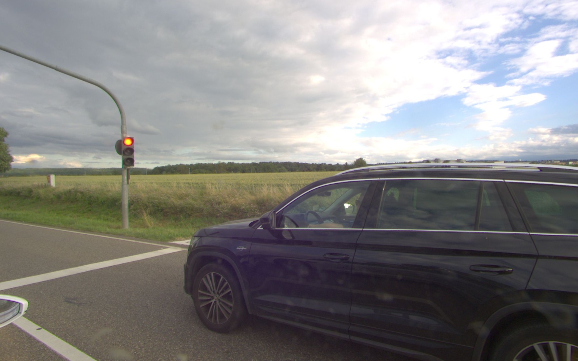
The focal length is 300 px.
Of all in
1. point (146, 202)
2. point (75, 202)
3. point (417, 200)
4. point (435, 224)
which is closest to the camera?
point (417, 200)

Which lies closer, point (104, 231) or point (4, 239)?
point (4, 239)

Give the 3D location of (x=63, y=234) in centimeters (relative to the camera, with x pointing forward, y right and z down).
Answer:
(956, -729, 152)

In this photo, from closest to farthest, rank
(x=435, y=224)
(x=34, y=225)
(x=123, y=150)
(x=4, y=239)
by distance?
(x=435, y=224) < (x=4, y=239) < (x=123, y=150) < (x=34, y=225)

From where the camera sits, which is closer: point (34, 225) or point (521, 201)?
point (521, 201)

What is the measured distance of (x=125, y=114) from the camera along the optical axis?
11556mm

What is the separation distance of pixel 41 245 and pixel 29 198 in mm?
23951

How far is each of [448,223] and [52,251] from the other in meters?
8.52

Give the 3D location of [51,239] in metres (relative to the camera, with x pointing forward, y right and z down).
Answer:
(8.83, -7.10, 1.52)

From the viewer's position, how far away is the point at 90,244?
7.88 m

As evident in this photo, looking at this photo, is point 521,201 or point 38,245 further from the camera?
point 38,245

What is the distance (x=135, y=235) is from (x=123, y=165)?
344 cm

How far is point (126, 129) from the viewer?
11.5 meters

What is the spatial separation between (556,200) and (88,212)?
21.7 m

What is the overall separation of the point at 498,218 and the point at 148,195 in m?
16.6

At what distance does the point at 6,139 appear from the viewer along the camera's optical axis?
38040 millimetres

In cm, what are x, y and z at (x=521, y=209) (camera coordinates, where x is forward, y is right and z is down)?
(189, 148, 15)

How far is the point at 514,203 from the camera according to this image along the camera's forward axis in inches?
73.9

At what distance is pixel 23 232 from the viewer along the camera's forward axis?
10047mm

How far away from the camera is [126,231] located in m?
9.88

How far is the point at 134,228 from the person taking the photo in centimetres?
1040

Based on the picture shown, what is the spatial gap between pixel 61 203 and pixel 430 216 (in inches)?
1035

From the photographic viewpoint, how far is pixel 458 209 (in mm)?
2115
